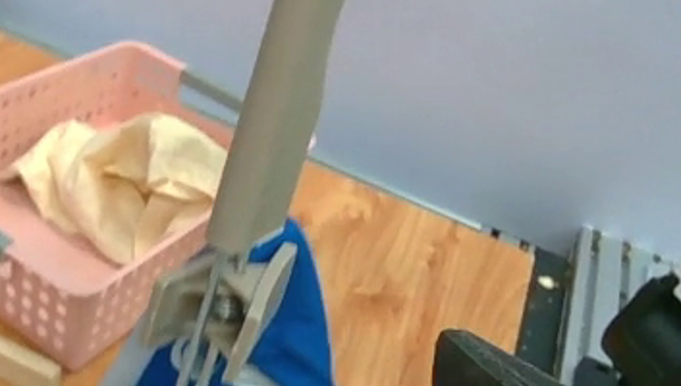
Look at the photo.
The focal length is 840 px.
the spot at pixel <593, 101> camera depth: 32.6 inches
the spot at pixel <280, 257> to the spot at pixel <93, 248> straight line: 17.8 inches
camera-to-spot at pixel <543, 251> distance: 33.7 inches
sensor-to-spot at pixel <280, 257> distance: 8.3 inches
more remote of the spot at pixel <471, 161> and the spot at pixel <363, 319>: the spot at pixel <471, 161>
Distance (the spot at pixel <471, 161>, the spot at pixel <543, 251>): 4.5 inches
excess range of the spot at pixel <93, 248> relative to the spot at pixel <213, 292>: 17.1 inches
